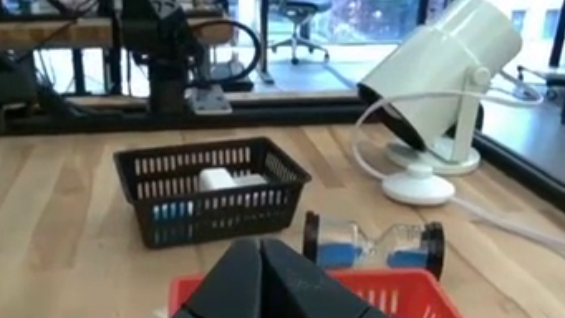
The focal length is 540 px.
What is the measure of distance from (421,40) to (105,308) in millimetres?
427

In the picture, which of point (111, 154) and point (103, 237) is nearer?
point (103, 237)

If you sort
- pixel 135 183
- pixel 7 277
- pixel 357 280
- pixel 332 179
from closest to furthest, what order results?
pixel 357 280, pixel 7 277, pixel 135 183, pixel 332 179

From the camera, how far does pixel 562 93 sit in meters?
3.86

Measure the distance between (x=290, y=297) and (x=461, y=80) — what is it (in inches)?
21.23

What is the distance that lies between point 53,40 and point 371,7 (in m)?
2.92

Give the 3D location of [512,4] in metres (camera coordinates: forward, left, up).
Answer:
(4.132, -1.636, 1.110)

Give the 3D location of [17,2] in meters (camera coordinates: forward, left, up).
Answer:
(1.735, 0.894, 0.530)

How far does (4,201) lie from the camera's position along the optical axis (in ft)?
1.67

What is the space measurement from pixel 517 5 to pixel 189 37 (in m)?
3.97

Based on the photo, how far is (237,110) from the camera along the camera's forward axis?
2.474ft

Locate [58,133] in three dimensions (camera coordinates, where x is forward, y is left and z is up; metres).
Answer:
(0.694, 0.300, 0.035)

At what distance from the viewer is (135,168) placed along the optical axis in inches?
19.78

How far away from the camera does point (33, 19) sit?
5.393 ft

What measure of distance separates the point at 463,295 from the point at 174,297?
223 millimetres

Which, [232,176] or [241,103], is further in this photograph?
[241,103]

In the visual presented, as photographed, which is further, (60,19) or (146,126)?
(60,19)

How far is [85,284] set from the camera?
1.272 feet

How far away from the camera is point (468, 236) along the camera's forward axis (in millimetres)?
489

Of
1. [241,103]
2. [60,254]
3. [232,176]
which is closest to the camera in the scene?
[60,254]

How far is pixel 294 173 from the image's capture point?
1.607 feet

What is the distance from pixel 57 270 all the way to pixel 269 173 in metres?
0.22

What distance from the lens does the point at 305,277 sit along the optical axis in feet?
0.28
